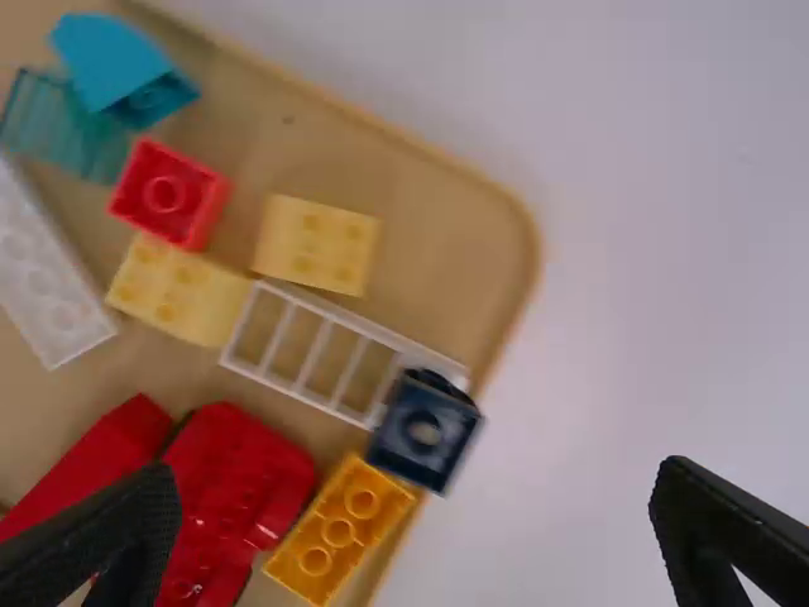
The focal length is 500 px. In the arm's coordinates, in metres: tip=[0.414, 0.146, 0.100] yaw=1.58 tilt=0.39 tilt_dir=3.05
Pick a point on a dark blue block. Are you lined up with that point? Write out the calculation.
Dark blue block: at (425, 430)
Where the gripper would land: (408, 390)
Gap right in the picture ≈ 0.006 m
Gap up in the picture ≈ -0.015 m
Picture right, in the arm's axes = (cos(yaw), sin(yaw)) = (cos(1.58), sin(1.58)) = (-0.009, 1.000)
Picture up, in the arm's axes = (-sin(yaw), cos(yaw)) = (-1.000, -0.009)
Move = gap right × picture right + gap up × picture up = 0.006 × (-0.009, 1.000) + (-0.015) × (-1.000, -0.009) = (0.015, 0.006) m
Target = tip + move = (0.414, 0.146) + (0.015, 0.006) = (0.429, 0.152) m
Distance to move = √(0.015² + 0.006²) = 0.016 m
Lined up (within 0.02 m)? 0.016 < 0.02, so yes
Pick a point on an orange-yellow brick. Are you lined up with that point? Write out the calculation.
Orange-yellow brick: at (338, 529)
Where the gripper would land: (408, 390)
Gap right in the picture ≈ -0.030 m
Gap up in the picture ≈ -0.067 m
Picture right, in the arm's axes = (cos(yaw), sin(yaw)) = (cos(1.58), sin(1.58)) = (-0.009, 1.000)
Picture up, in the arm's axes = (-sin(yaw), cos(yaw)) = (-1.000, -0.009)
Move = gap right × picture right + gap up × picture up = -0.030 × (-0.009, 1.000) + (-0.067) × (-1.000, -0.009) = (0.067, -0.029) m
Target = tip + move = (0.414, 0.146) + (0.067, -0.029) = (0.481, 0.117) m
Distance to move = √(0.067² + (-0.029)²) = 0.073 m
Lined up (within 0.02 m)? 0.073 ≥ 0.02, so no
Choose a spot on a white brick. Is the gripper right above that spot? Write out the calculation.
White brick: at (48, 266)
Where the gripper would land: (408, 390)
Gap right in the picture ≈ -0.145 m
Gap up in the picture ≈ 0.044 m
Picture right, in the arm's axes = (cos(yaw), sin(yaw)) = (cos(1.58), sin(1.58)) = (-0.009, 1.000)
Picture up, in the arm's axes = (-sin(yaw), cos(yaw)) = (-1.000, -0.009)
Move = gap right × picture right + gap up × picture up = -0.145 × (-0.009, 1.000) + 0.044 × (-1.000, -0.009) = (-0.043, -0.145) m
Target = tip + move = (0.414, 0.146) + (-0.043, -0.145) = (0.371, 0.001) m
Distance to move = √((-0.043)² + (-0.145)²) = 0.151 m
Lined up (within 0.02 m)? 0.151 ≥ 0.02, so no
